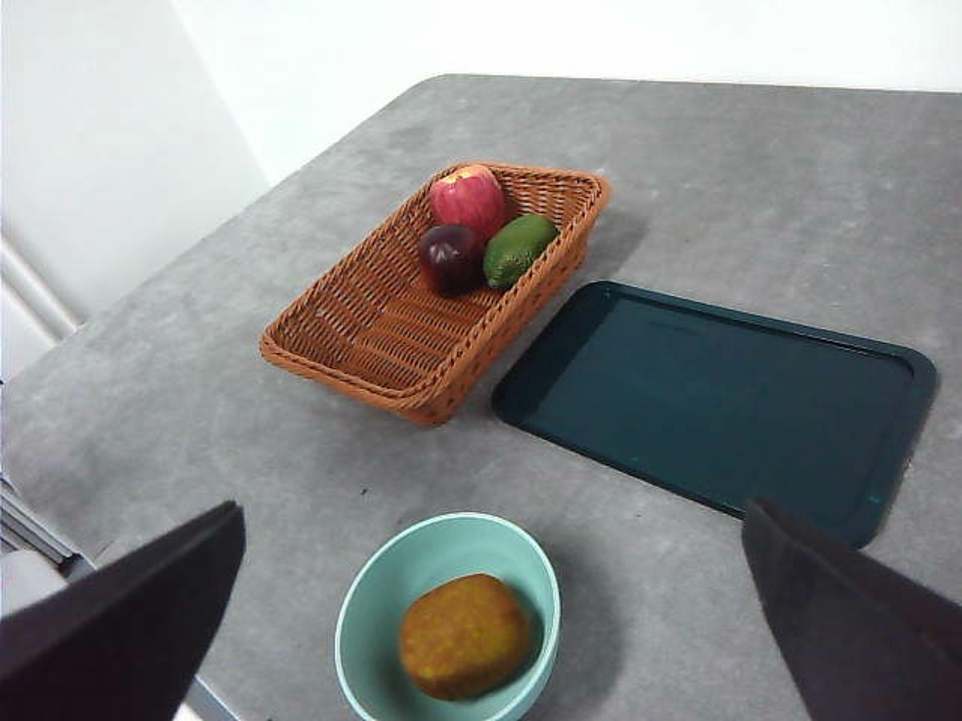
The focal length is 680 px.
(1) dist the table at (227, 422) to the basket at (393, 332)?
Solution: It's about 16.0 cm.
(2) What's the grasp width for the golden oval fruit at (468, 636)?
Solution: 6.6 cm wide.
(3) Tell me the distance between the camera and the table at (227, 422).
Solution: Somewhere near 58.3 cm.
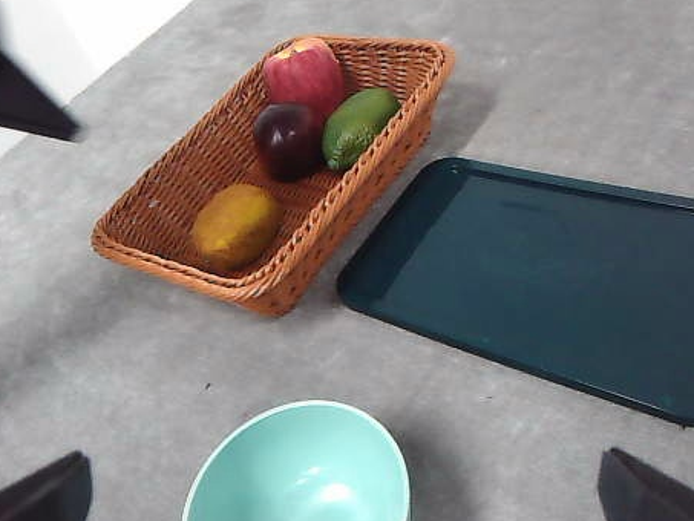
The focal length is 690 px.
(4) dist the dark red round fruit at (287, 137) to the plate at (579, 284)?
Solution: It's about 25.5 cm.
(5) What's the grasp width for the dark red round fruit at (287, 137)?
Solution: 5.4 cm wide.
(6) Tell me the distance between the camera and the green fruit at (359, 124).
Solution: Somewhere near 53.5 cm.
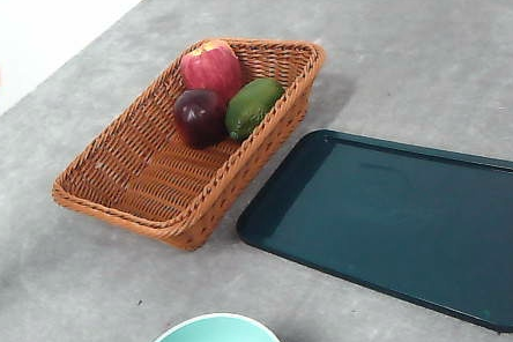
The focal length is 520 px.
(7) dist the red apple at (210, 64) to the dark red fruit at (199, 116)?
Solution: It's about 7.2 cm.
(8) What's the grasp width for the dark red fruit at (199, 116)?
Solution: 5.4 cm wide.
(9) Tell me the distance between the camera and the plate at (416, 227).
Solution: Somewhere near 44.3 cm.
